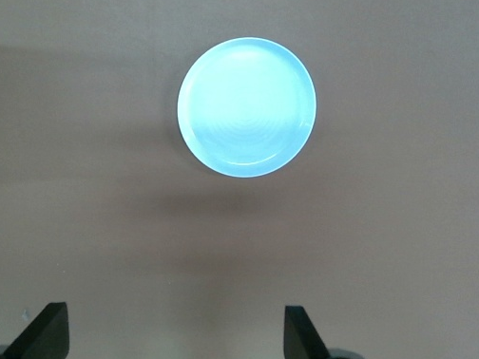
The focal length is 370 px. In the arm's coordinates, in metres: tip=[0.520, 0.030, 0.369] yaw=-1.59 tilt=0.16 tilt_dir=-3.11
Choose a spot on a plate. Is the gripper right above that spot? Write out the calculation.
Plate: at (246, 96)
Where the gripper would land: (191, 153)
Error right in the image ≈ 0.078 m
Error up in the image ≈ 0.077 m
Image right, in the arm's axes = (cos(yaw), sin(yaw)) = (cos(-1.59), sin(-1.59)) = (-0.019, -1.000)
Image up, in the arm's axes = (-sin(yaw), cos(yaw)) = (1.000, -0.019)
Move = error right × image right + error up × image up = 0.078 × (-0.019, -1.000) + 0.077 × (1.000, -0.019) = (0.076, -0.079) m
Target = tip + move = (0.520, 0.030) + (0.076, -0.079) = (0.596, -0.049) m
Length of the move = √(0.076² + (-0.079)²) = 0.110 m
Lined up (within 0.02 m)? 0.110 ≥ 0.02, so no
